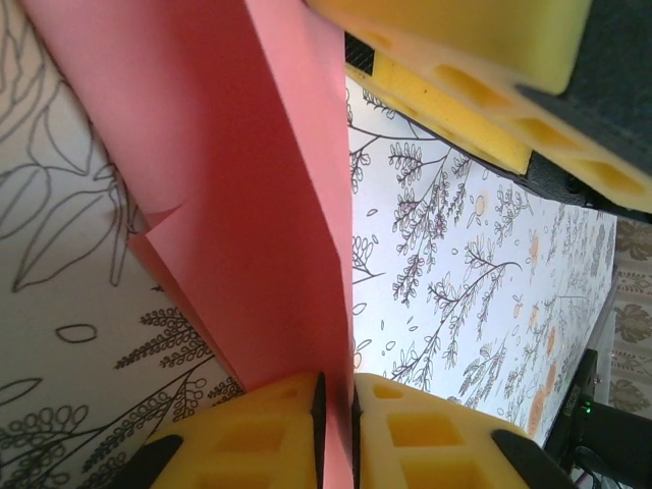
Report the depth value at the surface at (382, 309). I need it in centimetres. 12.2
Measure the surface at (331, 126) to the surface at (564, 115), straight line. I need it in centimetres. 5.0
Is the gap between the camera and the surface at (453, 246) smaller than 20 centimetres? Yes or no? yes
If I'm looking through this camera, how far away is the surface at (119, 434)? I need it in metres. 0.066
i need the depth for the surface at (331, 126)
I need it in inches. 3.2
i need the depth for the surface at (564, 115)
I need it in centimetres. 3.9
